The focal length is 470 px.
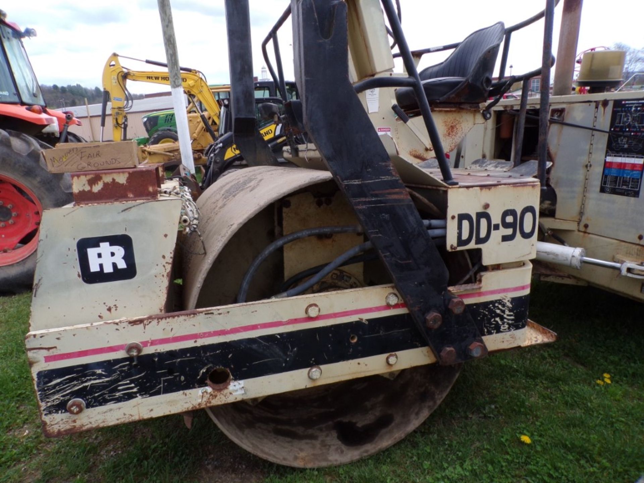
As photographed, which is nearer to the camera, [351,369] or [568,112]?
[351,369]

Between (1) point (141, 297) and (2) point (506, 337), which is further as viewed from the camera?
(2) point (506, 337)

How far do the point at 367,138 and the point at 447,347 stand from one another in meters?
0.88

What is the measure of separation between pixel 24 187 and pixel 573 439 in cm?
459

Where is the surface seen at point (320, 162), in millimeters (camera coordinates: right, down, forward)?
(-7, -372, 2219)

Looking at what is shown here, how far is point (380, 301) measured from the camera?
1.77 meters

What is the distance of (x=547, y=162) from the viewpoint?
9.77 feet

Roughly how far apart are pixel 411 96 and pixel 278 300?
183 centimetres

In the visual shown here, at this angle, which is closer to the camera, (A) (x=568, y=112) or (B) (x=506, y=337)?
(B) (x=506, y=337)

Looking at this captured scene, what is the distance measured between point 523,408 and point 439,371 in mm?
580

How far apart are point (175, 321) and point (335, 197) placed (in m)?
0.91

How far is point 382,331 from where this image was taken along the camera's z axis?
1.81m

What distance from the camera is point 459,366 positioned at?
2.06m

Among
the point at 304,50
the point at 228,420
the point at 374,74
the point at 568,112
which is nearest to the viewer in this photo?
the point at 304,50

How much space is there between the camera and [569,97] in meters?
2.90

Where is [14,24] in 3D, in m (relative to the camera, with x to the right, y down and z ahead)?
(-3.51, -2.47, 5.35)

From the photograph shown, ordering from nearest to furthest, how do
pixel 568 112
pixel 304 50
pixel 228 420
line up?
pixel 304 50, pixel 228 420, pixel 568 112

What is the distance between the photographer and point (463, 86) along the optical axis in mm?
2789

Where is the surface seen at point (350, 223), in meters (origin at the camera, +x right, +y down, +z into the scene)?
(0.13, -0.09, 2.21)

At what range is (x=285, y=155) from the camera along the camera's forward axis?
269cm

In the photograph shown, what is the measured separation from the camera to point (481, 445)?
212 centimetres

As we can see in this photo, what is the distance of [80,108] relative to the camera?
1190 inches

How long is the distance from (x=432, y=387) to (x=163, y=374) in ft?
3.91
